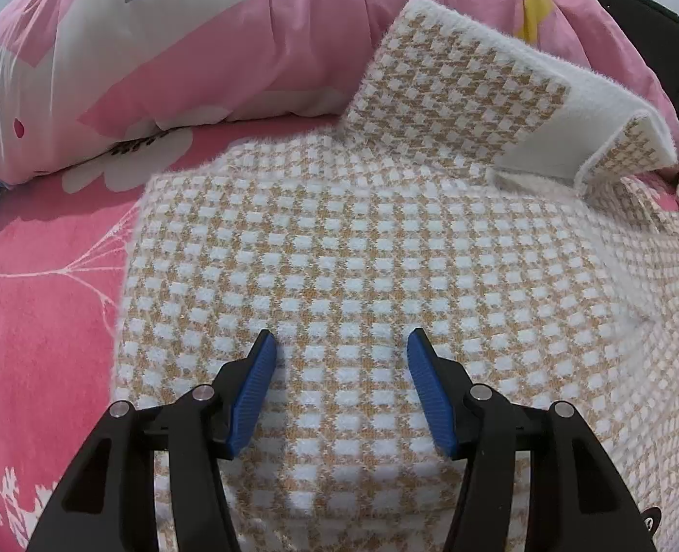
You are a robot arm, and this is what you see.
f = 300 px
1. If I'm looking through this camera, how far away is pixel <278, 384>? Reply in plain English.
Looks like 11.0cm.
2. Can you tell me whether pixel <228, 371> or pixel <515, 177> is closer to the camera? Reply in plain English.
It's pixel <228, 371>.
3. Not the pixel distance, the real one: how far is pixel <518, 126> from pixel <420, 291>? Reply in plain English.
Around 12.5cm.
4. Tell me the distance from the camera to pixel <518, 126>. Reply in plain English.
Looks like 14.4cm.
5. Can you tell me which is farther away, pixel <151, 163> or pixel <420, 291>? Reply in plain English.
Pixel <151, 163> is further away.
6. Please report the distance between the lens and pixel <330, 482>. Reply in plain English.
I'd estimate 8.9cm.
7. Tell me how far it is between pixel <228, 371> and pixel <151, 163>. Reply in plain English.
22.4cm
